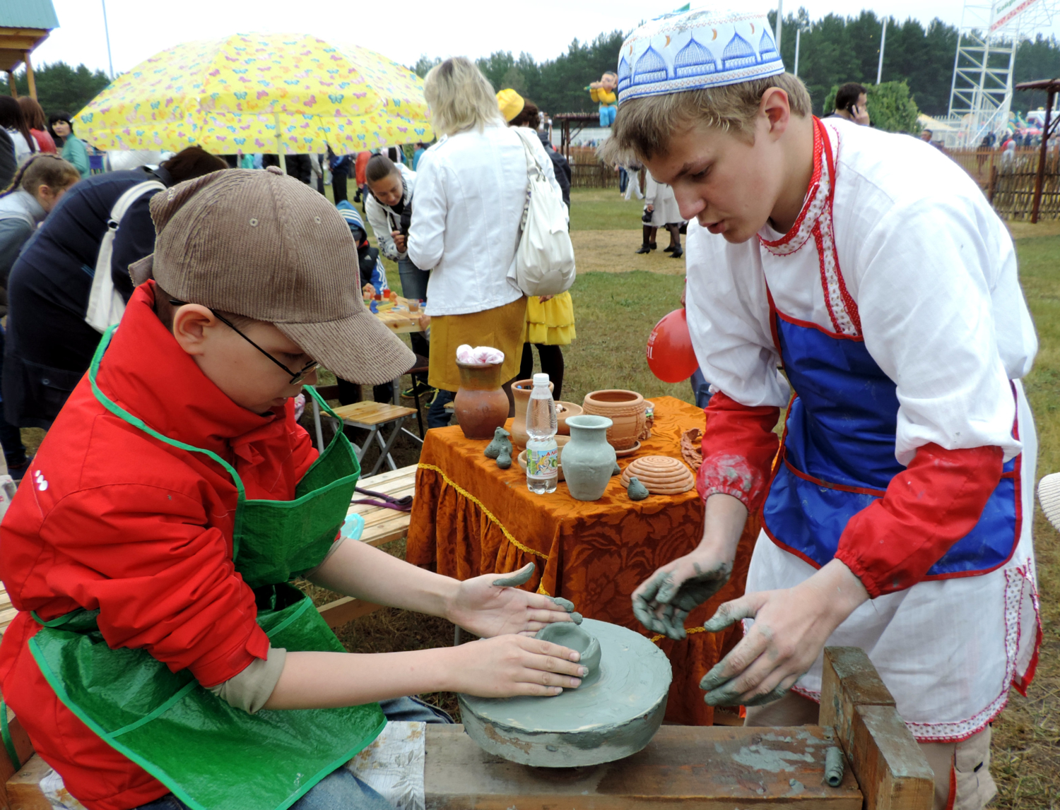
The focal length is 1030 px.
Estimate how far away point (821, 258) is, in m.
1.089
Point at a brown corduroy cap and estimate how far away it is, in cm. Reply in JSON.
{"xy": [271, 267], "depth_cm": 99.3}
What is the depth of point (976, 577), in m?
1.082
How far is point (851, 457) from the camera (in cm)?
113.8
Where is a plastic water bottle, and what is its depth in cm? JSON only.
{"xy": [542, 438], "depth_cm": 169.4}
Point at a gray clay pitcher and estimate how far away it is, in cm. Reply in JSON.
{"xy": [589, 456], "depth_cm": 163.7}
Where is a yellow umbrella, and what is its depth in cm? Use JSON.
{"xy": [260, 101], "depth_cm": 265.0}
